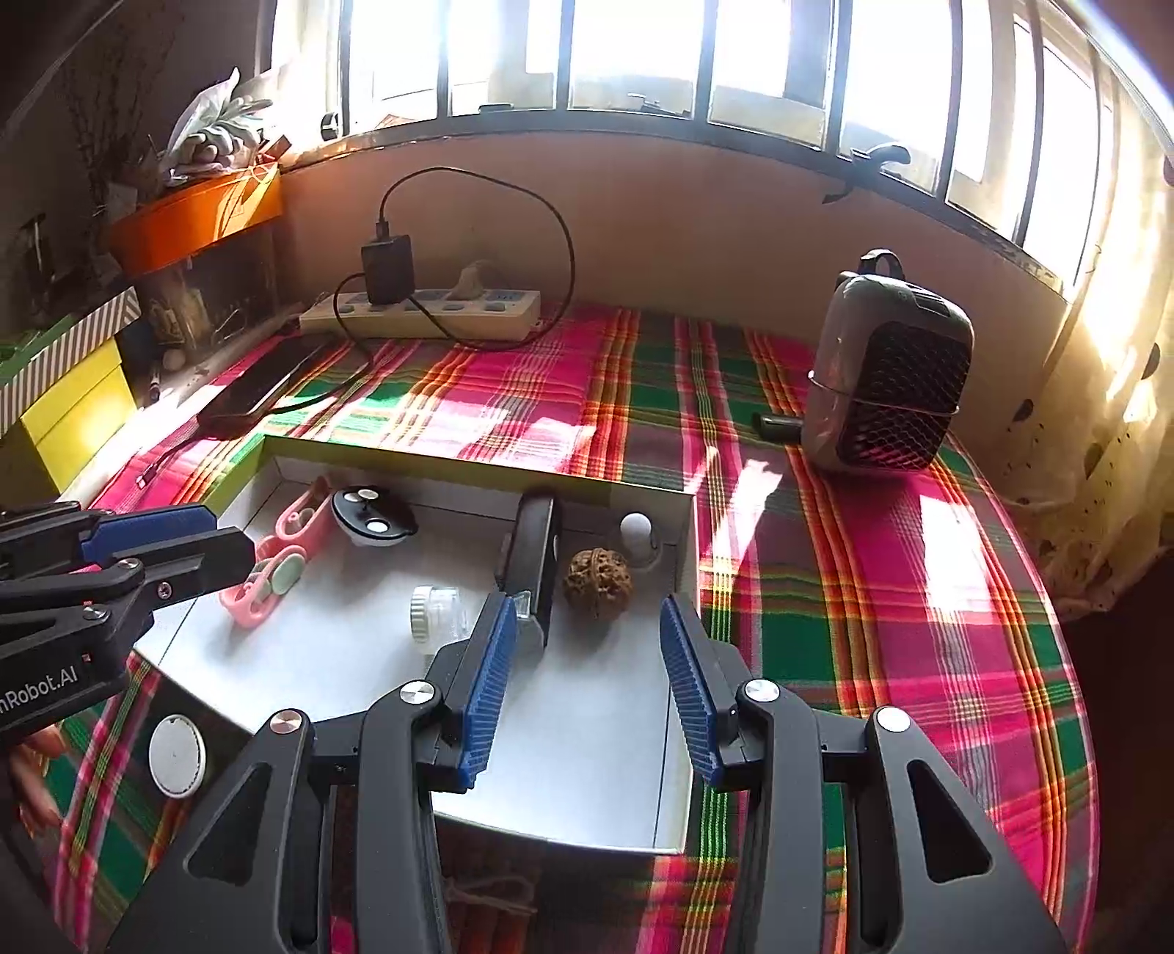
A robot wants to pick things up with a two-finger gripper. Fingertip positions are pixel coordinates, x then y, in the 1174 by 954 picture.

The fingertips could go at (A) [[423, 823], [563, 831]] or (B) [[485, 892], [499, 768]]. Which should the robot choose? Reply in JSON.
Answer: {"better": "B", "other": "slips"}

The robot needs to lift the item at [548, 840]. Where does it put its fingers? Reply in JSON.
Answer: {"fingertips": [[514, 867], [525, 802]]}

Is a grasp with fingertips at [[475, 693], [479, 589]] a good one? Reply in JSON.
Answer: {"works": false, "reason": "blocked"}

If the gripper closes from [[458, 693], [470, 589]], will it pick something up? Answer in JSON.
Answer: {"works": true}

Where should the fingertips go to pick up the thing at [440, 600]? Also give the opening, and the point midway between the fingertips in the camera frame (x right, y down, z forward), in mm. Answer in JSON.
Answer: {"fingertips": [[442, 580], [449, 696]], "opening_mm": 55, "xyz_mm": [-56, 57, 169]}

